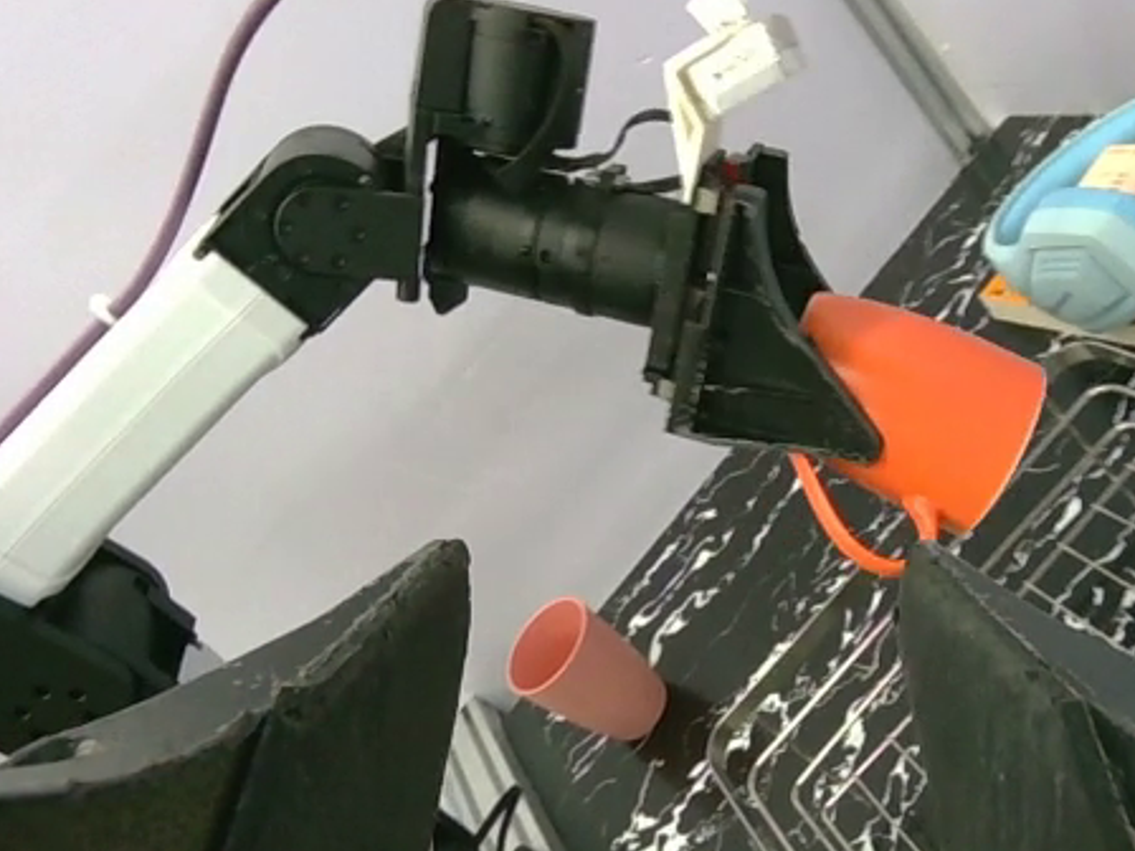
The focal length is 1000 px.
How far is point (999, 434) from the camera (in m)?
0.401
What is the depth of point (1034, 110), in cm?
90.5
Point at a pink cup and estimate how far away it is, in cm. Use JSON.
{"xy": [571, 664], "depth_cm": 68.6}
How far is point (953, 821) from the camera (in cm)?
11.7
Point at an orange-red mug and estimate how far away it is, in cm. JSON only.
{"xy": [948, 398], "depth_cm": 40.2}
